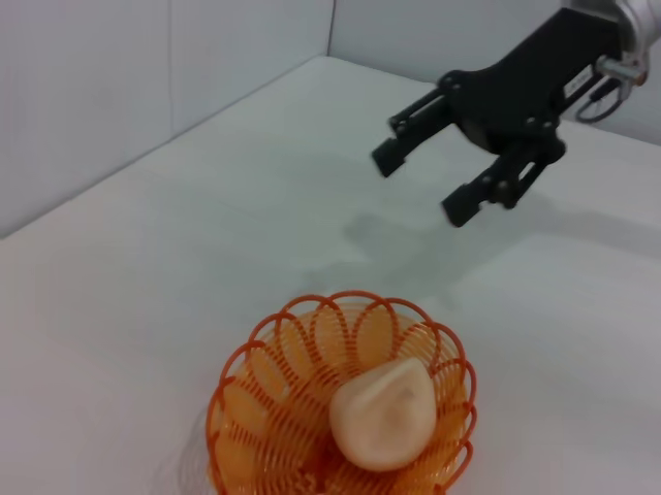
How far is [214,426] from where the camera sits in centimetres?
36.3

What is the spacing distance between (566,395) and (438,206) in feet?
0.796

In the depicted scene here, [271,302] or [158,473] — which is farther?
[271,302]

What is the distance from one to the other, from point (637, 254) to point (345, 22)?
534mm

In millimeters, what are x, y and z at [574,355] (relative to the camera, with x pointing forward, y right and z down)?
(475, 188, 79)

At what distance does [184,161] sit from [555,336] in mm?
377

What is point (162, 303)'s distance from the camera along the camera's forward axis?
44.9 cm

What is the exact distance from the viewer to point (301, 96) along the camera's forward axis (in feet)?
2.647

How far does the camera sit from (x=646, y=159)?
80.6cm

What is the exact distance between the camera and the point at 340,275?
0.509m

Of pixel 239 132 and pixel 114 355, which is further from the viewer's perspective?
pixel 239 132

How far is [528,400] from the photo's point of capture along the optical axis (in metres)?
0.429

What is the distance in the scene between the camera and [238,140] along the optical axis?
2.227ft

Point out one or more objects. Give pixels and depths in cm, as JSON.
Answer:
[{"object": "basket", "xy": [248, 397], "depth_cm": 38.3}, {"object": "tabletop", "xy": [156, 258], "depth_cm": 49.1}]

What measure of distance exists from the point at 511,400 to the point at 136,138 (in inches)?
15.93

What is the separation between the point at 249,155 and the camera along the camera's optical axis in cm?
65.4

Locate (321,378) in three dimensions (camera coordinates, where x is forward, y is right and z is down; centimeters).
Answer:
(41.1, -0.1, 8.4)
